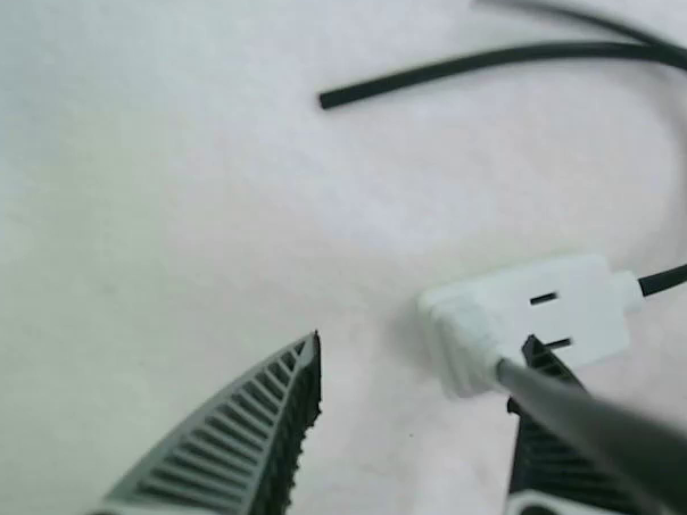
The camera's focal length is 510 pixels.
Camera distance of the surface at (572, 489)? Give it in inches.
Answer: 3.3 in
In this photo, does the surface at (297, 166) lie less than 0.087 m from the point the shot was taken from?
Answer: no
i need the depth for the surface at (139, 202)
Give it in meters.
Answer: 0.162 m
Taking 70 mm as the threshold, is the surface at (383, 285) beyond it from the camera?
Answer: yes
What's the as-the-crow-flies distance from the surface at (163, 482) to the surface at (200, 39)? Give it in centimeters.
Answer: 12.8 cm
